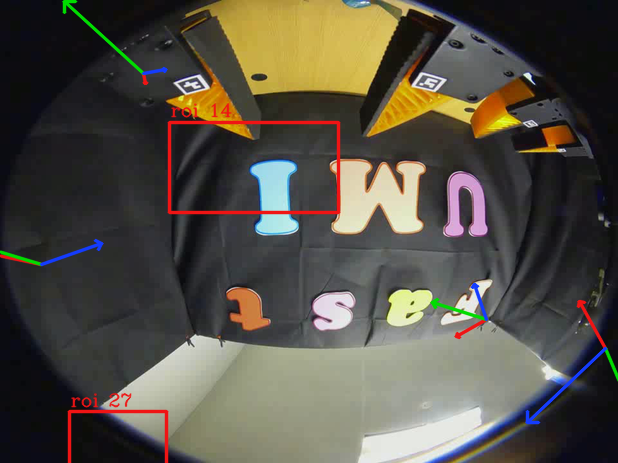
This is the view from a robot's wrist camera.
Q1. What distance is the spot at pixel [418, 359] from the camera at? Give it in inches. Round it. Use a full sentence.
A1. Looking through the camera, the spot at pixel [418, 359] is about 72 inches away.

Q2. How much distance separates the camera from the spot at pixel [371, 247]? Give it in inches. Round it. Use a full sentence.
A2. The distance from the camera to the spot at pixel [371, 247] is 31 inches.

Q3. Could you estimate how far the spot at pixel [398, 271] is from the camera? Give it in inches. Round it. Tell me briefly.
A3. The depth of the spot at pixel [398, 271] is 31 inches.

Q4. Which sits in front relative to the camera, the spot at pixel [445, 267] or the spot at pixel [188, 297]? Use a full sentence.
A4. Depth-wise, of the spot at pixel [445, 267] and the spot at pixel [188, 297], the nearer is the spot at pixel [445, 267].

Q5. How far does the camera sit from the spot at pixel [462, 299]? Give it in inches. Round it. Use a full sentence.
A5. The spot at pixel [462, 299] is at a depth of 33 inches.

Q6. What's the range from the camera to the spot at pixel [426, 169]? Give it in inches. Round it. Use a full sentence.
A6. The spot at pixel [426, 169] is at a depth of 26 inches.

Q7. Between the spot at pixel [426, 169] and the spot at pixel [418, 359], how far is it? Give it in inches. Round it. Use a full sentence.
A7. The real-world distance between the spot at pixel [418, 359] and the spot at pixel [426, 169] is approximately 101 inches.

